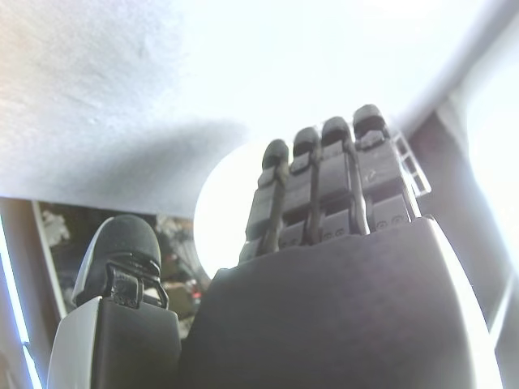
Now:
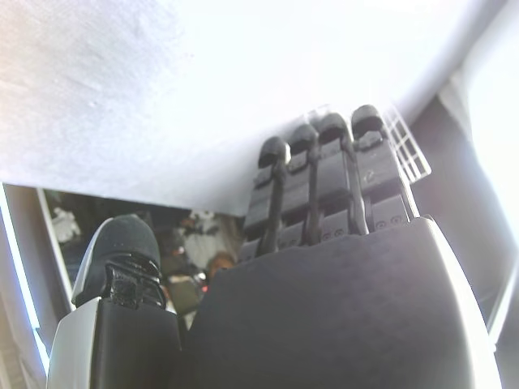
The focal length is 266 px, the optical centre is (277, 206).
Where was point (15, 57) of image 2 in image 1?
[14, 76]
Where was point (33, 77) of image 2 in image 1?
[33, 95]
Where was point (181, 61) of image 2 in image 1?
[184, 80]
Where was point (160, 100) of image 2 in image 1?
[162, 117]
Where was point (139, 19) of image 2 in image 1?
[143, 40]
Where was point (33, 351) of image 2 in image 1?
[22, 366]
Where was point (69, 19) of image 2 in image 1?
[72, 40]
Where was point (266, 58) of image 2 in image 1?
[269, 77]
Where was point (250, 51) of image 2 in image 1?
[253, 71]
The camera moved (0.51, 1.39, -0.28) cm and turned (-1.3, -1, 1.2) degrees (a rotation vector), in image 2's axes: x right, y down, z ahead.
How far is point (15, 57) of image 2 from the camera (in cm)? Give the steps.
In image 1: (14, 76)
Lens distortion: too large to triangulate
Depth by eye ≈ 16.1 cm
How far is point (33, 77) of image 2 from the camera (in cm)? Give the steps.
In image 1: (33, 95)
Lens distortion: too large to triangulate
Depth by eye ≈ 17.9 cm
